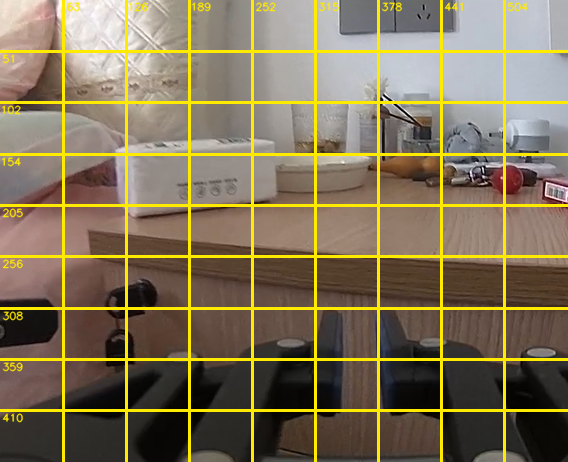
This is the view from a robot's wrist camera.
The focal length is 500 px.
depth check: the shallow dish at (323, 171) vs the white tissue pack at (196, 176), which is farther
the shallow dish
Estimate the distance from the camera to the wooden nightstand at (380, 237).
33.2 cm
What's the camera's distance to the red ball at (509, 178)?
46.6 cm
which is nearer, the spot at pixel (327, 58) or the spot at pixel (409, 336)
the spot at pixel (409, 336)
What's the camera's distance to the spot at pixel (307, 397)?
9.5 cm
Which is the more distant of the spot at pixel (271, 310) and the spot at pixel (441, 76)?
the spot at pixel (441, 76)
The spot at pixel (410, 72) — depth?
69.6 cm
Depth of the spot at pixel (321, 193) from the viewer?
50.8 cm
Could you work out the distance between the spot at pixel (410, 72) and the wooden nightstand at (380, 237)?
45.3 cm
